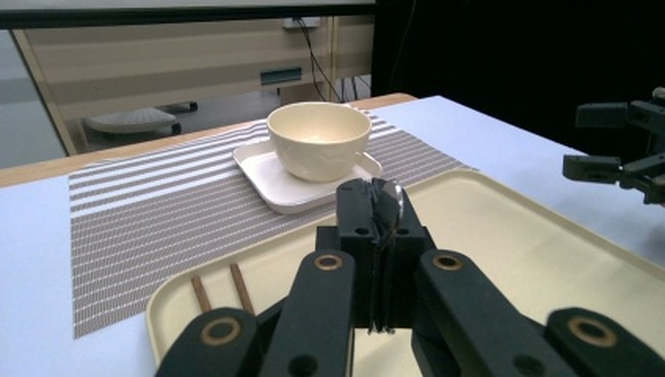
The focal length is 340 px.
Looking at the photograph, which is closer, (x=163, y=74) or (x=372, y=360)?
(x=372, y=360)

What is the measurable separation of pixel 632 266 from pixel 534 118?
1093 mm

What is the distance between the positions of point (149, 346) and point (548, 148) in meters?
0.562

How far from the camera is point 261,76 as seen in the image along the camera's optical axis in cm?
155.1

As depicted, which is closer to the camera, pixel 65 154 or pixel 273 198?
pixel 273 198

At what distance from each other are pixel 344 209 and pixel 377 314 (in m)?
0.029

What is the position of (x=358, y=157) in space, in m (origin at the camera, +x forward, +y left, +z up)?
(0.393, -0.028, 0.035)

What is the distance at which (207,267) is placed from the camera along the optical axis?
27.6 centimetres

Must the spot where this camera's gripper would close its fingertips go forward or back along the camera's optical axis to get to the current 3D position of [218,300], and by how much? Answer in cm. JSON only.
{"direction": "forward", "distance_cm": 14.7}

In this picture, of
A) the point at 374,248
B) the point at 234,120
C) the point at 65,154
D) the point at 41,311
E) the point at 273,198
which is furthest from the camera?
the point at 234,120

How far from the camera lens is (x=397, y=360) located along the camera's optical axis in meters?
0.228

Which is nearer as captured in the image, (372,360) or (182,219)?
(372,360)

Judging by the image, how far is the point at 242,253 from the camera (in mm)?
290

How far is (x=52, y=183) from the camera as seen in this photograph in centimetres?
38.7

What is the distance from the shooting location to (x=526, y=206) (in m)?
0.376

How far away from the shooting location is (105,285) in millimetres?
271

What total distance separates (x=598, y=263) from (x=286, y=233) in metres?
0.286

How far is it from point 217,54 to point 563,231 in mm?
1407

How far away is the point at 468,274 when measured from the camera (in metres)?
0.069

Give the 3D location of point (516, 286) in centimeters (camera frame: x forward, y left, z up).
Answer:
(28.4, -15.4, -8.3)

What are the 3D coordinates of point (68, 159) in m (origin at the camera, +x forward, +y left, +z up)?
(0.474, 0.373, 0.041)

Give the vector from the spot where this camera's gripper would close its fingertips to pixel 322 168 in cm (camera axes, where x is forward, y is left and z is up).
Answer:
(25.9, 2.2, 2.9)

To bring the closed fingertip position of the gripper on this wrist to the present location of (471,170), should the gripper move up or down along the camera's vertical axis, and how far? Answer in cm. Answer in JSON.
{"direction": "up", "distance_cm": 3.0}

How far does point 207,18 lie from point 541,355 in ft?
3.942

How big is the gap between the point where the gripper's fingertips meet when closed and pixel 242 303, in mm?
182

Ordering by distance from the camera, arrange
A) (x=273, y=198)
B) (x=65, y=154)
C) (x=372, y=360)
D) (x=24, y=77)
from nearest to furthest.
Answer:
(x=372, y=360) < (x=273, y=198) < (x=24, y=77) < (x=65, y=154)

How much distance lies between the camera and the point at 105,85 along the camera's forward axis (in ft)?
4.106
